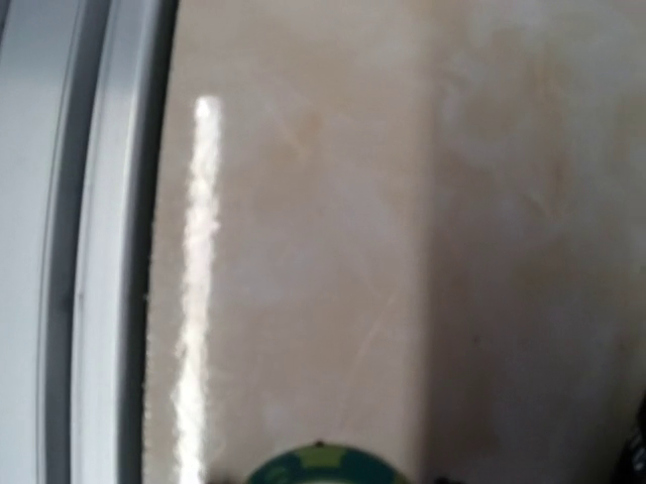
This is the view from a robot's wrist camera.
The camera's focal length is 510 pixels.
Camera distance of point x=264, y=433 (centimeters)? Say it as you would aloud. Ten centimetres.
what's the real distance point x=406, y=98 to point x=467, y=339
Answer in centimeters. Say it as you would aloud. Five centimetres.
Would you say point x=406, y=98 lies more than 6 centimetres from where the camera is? Yes.
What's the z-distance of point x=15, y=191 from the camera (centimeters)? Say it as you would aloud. Ten centimetres.
